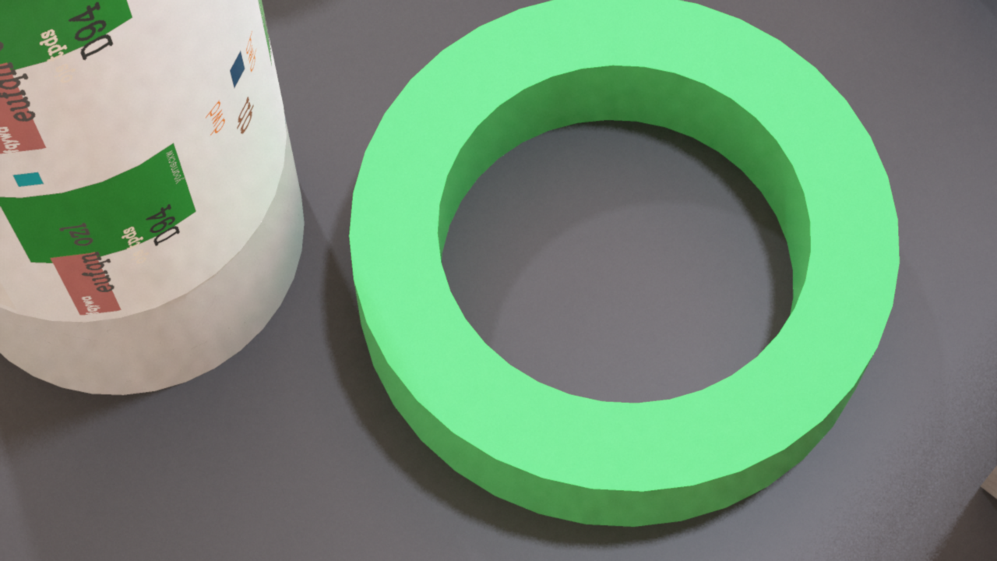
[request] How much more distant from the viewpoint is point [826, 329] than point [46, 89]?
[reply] 4 inches, approximately.
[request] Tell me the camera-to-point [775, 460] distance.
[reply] It's 14 inches away.
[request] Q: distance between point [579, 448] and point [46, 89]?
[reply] About 5 inches, straight-line.
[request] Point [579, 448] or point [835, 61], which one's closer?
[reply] Should be point [579, 448].
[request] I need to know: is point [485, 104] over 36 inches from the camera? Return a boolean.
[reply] false
